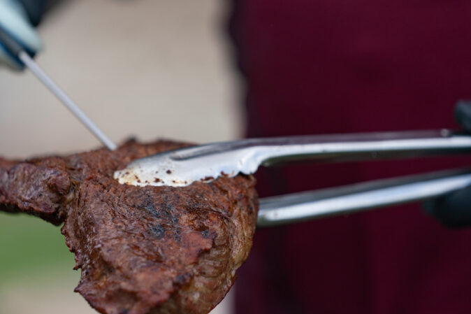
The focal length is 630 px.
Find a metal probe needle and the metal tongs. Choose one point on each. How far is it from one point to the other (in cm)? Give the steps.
Metal probe needle: at (65, 100), depth ≈ 35.3 cm
Metal tongs: at (322, 151), depth ≈ 32.2 cm
Gap across the image ≈ 14.1 cm
Depth gap = 35.3 - 32.2 = 3.1 cm
Straight-line distance = √(gap across the image² + depth gap²) = √(14.1² + 3.1²) = 14.4 cm
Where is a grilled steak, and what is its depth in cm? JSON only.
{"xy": [133, 231], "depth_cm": 28.0}
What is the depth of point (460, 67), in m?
0.450
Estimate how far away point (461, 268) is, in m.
0.460
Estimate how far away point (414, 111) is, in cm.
47.3
